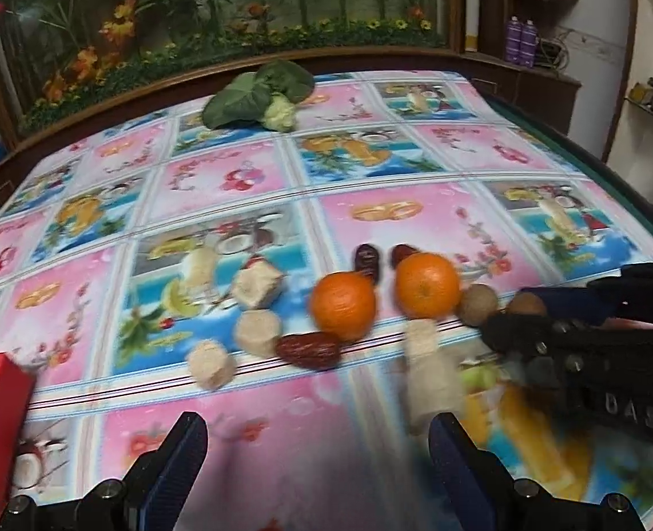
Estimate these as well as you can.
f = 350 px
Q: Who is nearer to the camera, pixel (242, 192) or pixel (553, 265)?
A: pixel (553, 265)
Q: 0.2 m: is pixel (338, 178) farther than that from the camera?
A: Yes
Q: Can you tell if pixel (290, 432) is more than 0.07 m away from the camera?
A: Yes
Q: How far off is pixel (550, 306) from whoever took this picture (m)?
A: 0.144
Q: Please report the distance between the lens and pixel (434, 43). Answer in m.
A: 1.145
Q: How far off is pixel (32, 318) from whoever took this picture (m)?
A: 0.198
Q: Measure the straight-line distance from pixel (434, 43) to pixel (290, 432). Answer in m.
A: 1.458
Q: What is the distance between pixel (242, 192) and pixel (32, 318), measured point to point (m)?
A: 0.200
